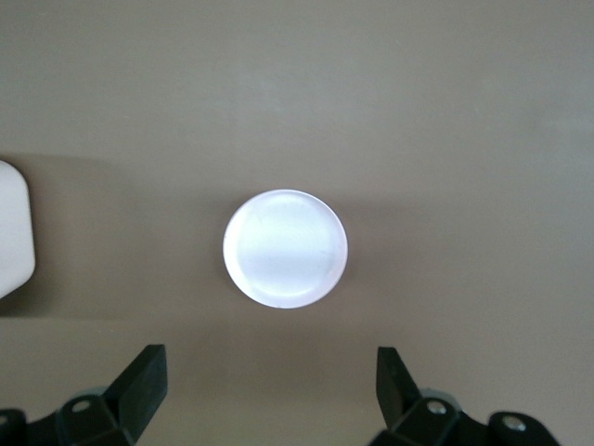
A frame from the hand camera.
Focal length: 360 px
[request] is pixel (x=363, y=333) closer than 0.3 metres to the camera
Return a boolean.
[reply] false
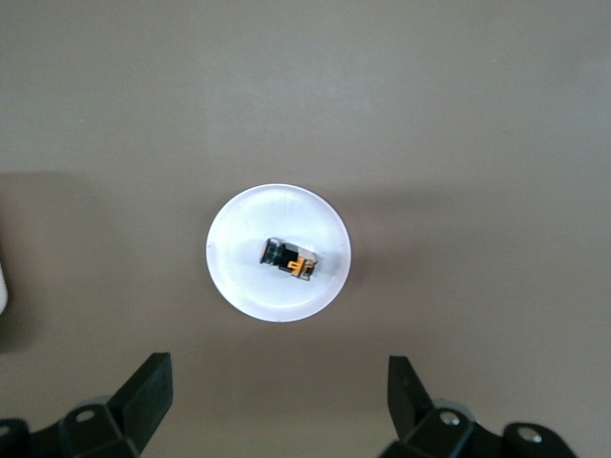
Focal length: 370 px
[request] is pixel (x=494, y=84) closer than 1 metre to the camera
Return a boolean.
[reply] true
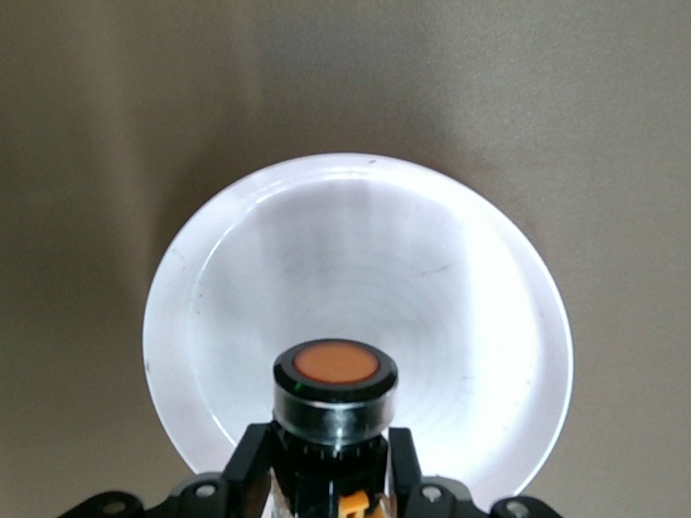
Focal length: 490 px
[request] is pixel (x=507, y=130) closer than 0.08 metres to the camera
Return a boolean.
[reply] false
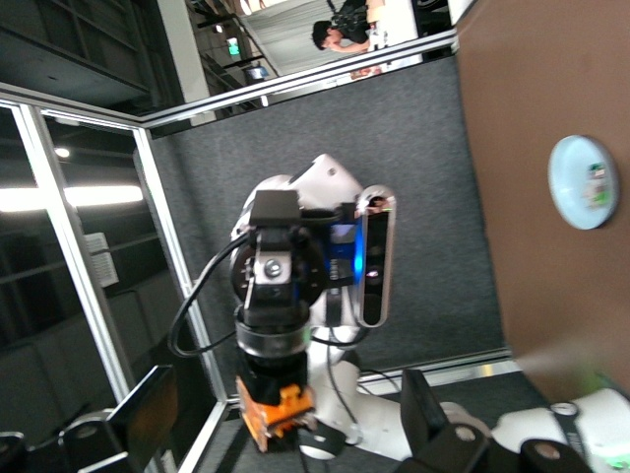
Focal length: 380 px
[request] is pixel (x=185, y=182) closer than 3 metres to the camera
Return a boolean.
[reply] true
